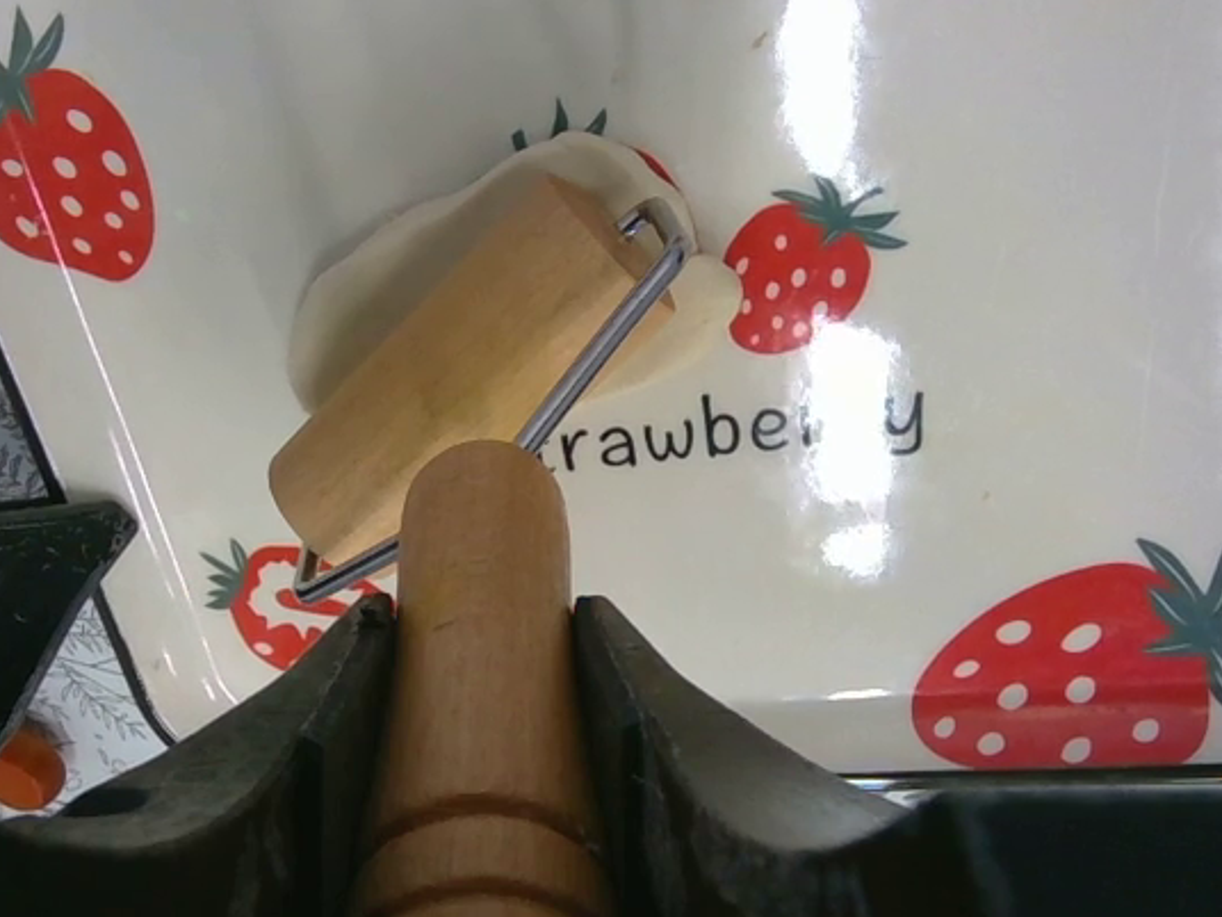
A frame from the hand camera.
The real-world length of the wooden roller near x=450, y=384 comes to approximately 9.9 cm.
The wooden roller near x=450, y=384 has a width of 3.6 cm.
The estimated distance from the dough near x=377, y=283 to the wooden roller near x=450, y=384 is 4.4 cm.
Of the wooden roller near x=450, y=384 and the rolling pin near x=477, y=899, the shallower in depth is the rolling pin.
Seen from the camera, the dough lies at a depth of 24.1 cm.
